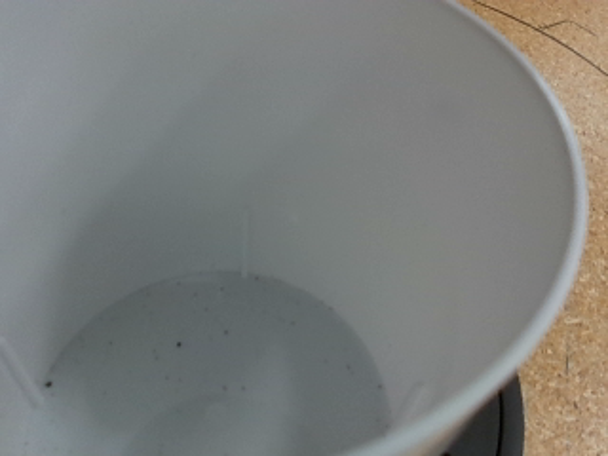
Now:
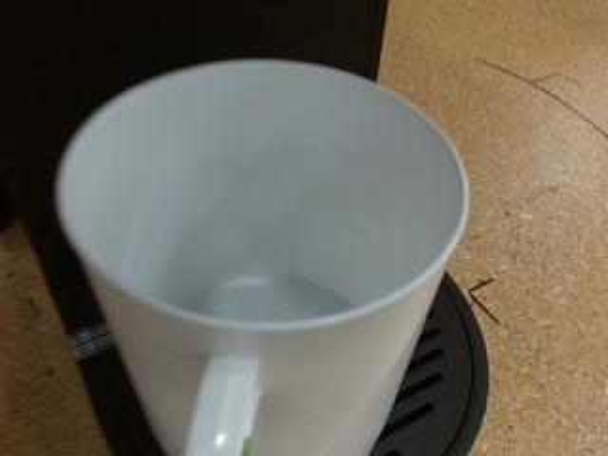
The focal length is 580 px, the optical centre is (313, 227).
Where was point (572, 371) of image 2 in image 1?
out of view
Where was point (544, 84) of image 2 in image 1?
[553, 32]
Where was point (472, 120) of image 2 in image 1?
hidden
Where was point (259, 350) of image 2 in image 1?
out of view
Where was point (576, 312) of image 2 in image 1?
out of view
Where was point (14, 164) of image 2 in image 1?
out of view
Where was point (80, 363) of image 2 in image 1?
out of view
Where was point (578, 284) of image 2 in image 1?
out of view
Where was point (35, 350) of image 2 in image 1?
out of view
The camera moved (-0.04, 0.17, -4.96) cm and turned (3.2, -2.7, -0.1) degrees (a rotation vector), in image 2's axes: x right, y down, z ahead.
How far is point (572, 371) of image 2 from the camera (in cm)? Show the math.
Match in image 1: out of view, so can't triangulate
Depth by eye ≈ 21.2 cm
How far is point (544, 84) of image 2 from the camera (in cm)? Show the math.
Match in image 1: (553, 32)
Lens distortion: small
Without the rotation = (553, 32) rotated by (-3.2, 2.7, 0.1) degrees = (582, 64)
Shift in x = 582 - 544 = 38 px
Pixels from centre = 582 - 313 = 269 px
Depth = (focal length × move right - pixels from centre × move ahead) / shift = (580 × (-0.04) - 269 × (-4.96)) / 38 = (-23.2 - (-1334.24)) / 38 = 1311.04 / 38 = 34.5 cm
